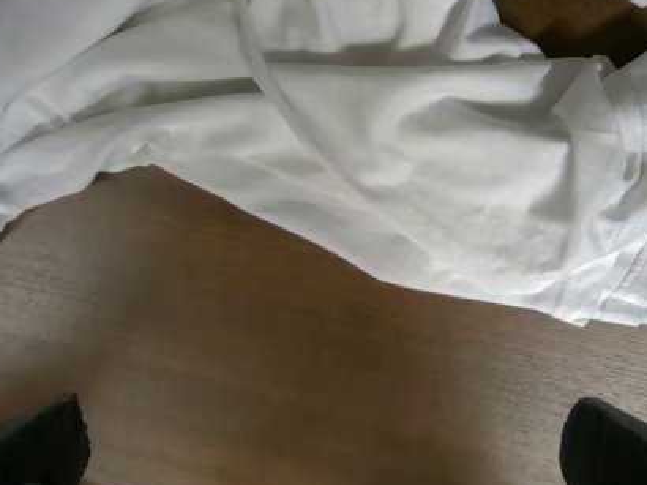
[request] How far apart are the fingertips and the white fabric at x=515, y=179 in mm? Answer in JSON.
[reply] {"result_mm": 221}
